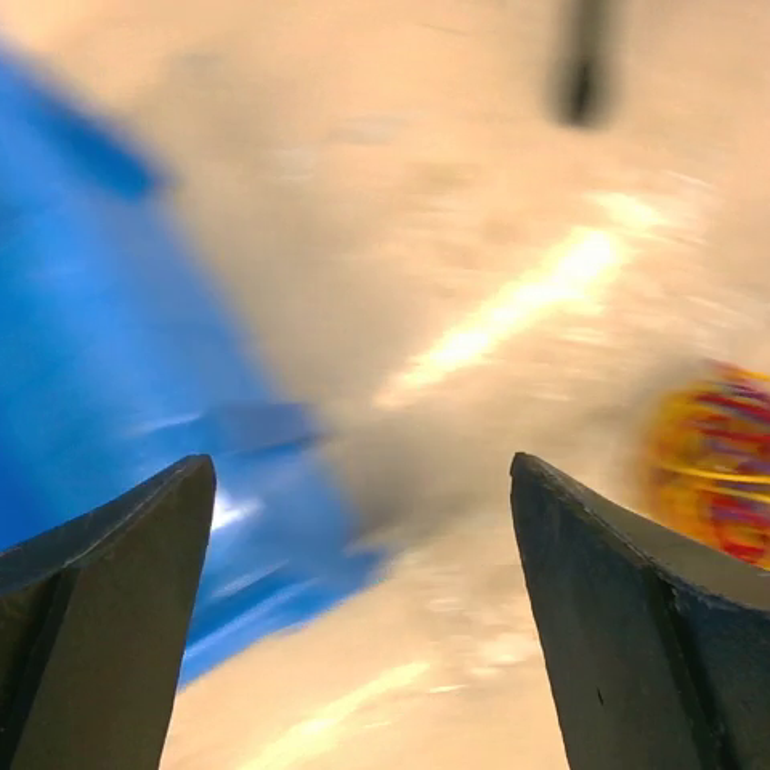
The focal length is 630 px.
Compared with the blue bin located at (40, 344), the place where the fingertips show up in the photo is lower.
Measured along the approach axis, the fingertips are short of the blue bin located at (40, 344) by 13 cm.
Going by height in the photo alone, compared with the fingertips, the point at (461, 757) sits lower.
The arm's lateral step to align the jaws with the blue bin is 15 cm to the left.
